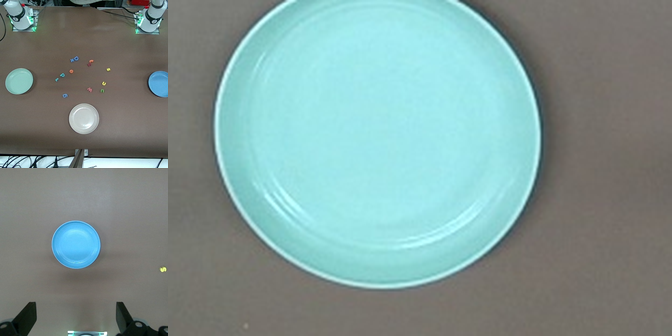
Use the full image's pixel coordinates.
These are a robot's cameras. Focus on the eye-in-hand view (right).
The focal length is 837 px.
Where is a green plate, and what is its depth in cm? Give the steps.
Position in the image: (375, 130)
Edges: (214, 133), (541, 133)
Apparent size = 541 - 214 = 327 px
Real size ≈ 20.0 cm
Distance from the camera = focal length * real size / apparent size = 837 * 20.0 / 327 = 51.2 cm
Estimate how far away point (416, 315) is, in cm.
56.2
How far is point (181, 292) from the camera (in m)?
0.563
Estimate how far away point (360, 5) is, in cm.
50.6
